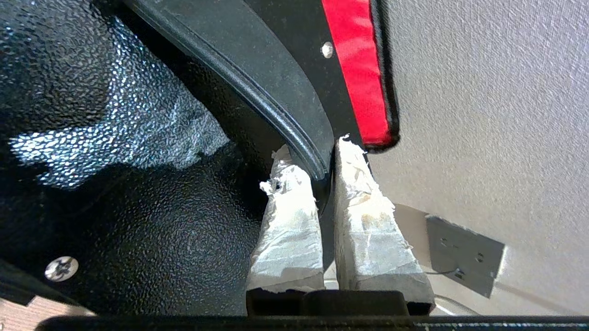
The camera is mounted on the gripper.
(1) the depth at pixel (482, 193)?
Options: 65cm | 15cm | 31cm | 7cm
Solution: 31cm
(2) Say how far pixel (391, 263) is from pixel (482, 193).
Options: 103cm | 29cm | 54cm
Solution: 29cm
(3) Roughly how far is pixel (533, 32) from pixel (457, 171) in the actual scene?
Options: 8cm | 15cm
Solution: 15cm
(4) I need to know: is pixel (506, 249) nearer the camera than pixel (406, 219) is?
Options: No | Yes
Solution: Yes
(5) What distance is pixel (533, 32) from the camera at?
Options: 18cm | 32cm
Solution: 18cm
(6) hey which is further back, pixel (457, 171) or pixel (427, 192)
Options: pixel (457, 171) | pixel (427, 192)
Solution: pixel (427, 192)
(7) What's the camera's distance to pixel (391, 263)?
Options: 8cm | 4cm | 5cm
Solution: 8cm
